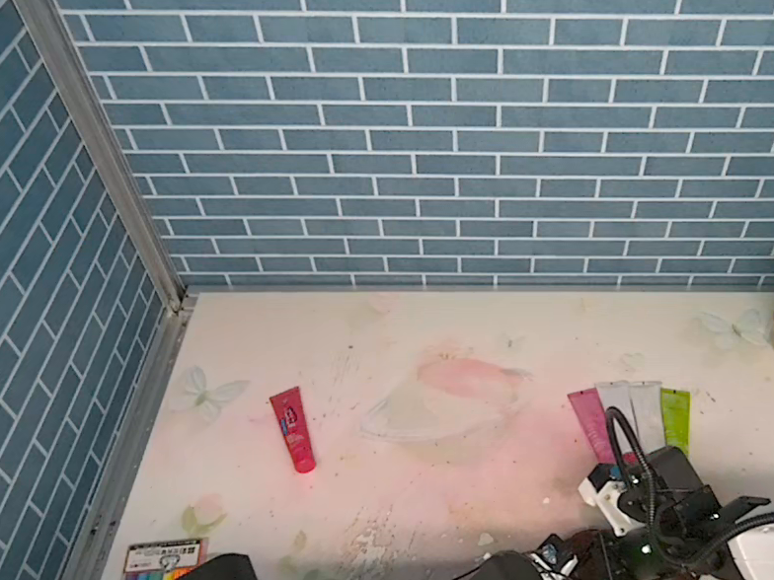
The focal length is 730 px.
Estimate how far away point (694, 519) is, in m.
0.743
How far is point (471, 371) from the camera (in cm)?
112.8
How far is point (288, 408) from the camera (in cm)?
105.8
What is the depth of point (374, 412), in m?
1.077
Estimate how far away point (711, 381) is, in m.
1.127
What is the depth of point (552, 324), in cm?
119.9
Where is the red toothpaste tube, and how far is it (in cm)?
(289, 408), 105.8 cm
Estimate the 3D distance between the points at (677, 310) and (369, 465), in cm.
57.6
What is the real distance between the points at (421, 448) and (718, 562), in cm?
47.5
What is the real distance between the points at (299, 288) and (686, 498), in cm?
80.5
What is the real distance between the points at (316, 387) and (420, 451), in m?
0.199
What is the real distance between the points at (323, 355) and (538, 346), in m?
0.341
